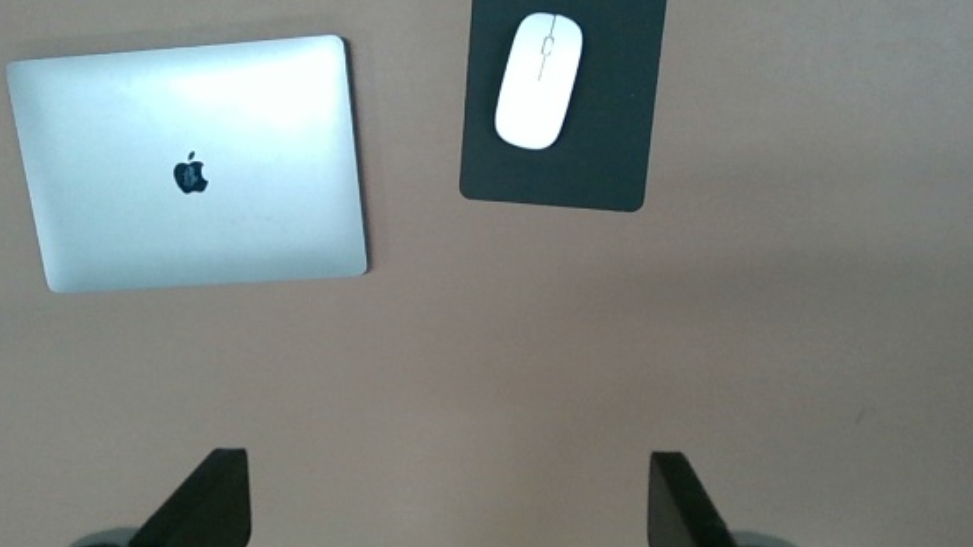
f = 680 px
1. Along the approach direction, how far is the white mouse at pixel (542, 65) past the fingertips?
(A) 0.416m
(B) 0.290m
(A) 0.416m
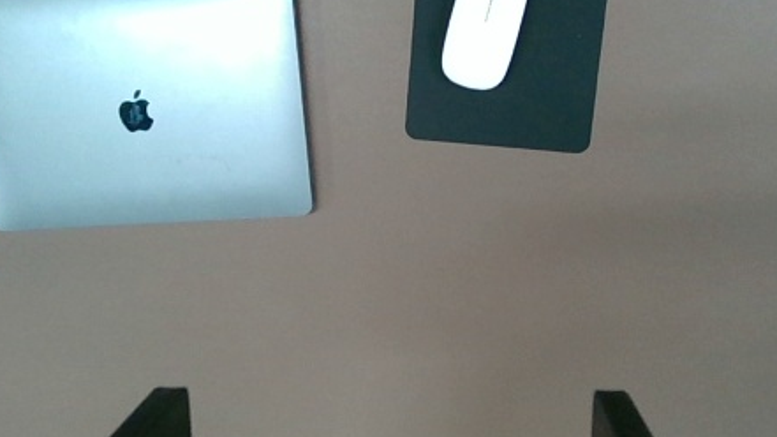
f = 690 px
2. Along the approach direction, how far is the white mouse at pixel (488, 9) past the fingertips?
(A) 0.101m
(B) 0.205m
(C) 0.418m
(C) 0.418m
